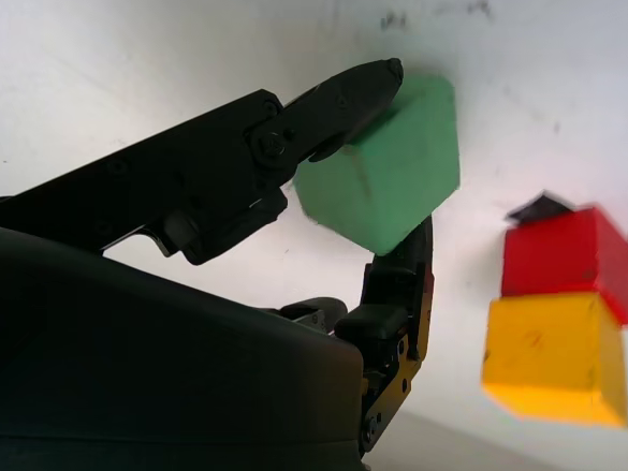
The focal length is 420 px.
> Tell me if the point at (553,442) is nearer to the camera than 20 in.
No
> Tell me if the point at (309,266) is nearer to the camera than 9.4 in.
No
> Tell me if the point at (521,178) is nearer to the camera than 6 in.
No
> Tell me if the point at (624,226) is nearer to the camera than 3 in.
No
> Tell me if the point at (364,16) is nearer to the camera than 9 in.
Yes
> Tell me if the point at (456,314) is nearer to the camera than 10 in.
No
